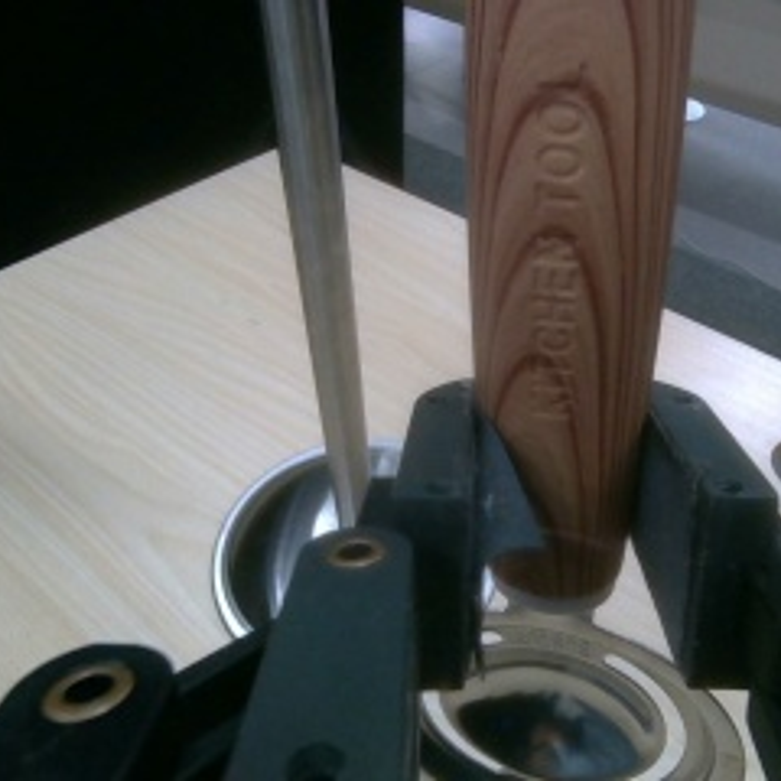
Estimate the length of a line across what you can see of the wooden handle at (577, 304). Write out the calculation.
Real span ≈ 2.3 cm
Opposite edges: (473, 304), (658, 304)
Span in pixels = 658 - 473 = 185 px
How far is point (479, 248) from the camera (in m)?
0.09
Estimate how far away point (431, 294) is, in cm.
51.0
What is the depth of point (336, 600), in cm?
6.3
